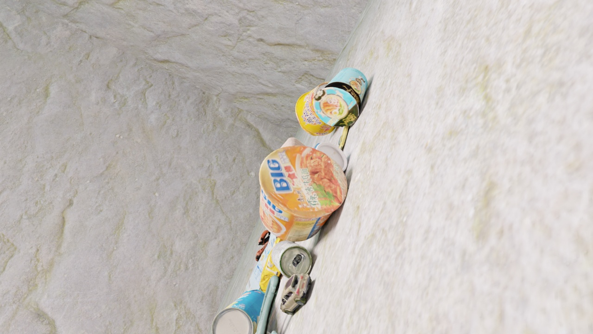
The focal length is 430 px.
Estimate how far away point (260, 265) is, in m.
1.118
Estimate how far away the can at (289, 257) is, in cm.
76.5
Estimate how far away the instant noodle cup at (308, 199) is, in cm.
74.8
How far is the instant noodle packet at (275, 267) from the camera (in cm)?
98.8
